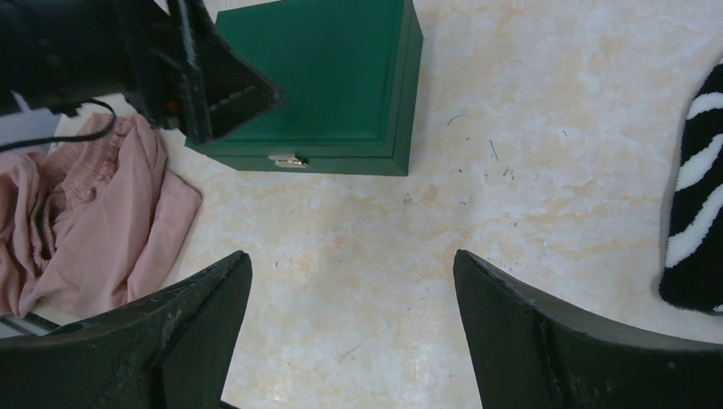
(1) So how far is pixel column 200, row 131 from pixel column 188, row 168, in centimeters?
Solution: 31.0
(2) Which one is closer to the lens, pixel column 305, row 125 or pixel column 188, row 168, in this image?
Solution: pixel column 305, row 125
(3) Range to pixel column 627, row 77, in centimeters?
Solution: 34.4
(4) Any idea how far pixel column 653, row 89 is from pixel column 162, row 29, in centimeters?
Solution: 40.3
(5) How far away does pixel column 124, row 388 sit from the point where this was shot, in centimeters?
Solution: 6.8
